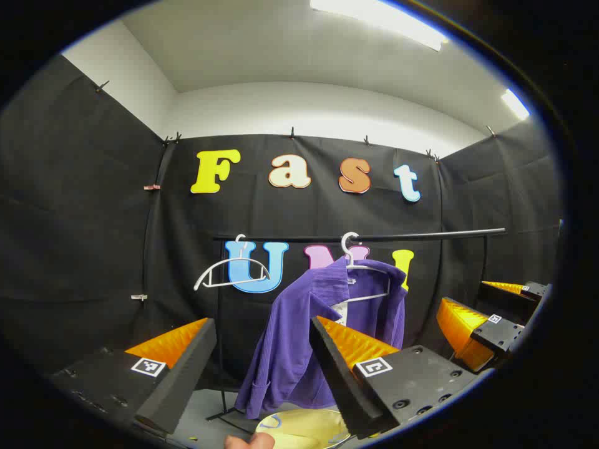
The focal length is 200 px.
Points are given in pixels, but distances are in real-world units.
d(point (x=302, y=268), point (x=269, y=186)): 52.7 cm
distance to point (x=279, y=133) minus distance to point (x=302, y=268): 18.7 cm
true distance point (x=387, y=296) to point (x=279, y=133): 120.3 cm
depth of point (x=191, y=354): 7.8 cm
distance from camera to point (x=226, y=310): 91.3 cm
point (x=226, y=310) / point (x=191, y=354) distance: 99.1 cm
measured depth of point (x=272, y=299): 95.7 cm
